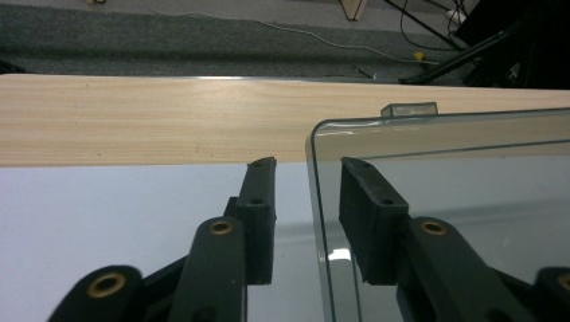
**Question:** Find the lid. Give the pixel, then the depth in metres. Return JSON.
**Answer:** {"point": [463, 213], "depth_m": 0.199}

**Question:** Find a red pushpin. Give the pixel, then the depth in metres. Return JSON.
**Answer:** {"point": null, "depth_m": null}

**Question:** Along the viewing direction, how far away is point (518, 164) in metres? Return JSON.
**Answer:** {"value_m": 0.232}

